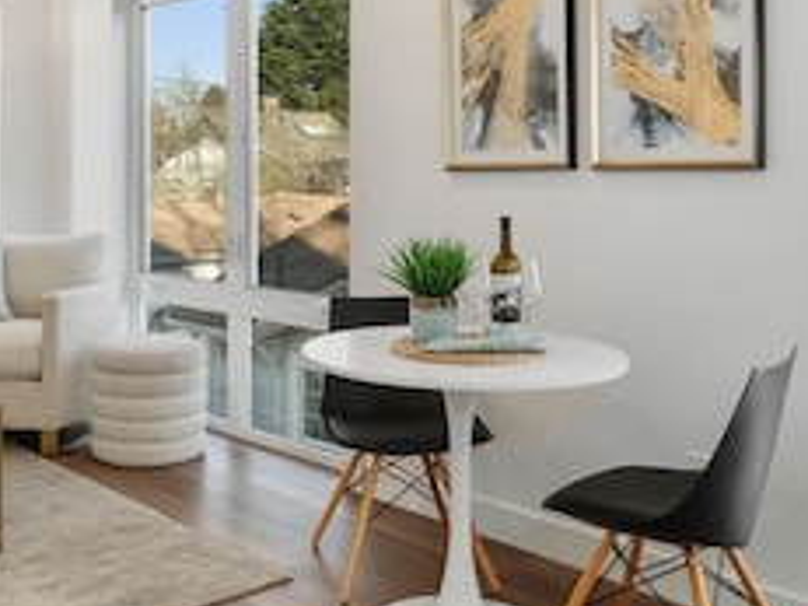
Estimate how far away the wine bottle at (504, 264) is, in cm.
290.5
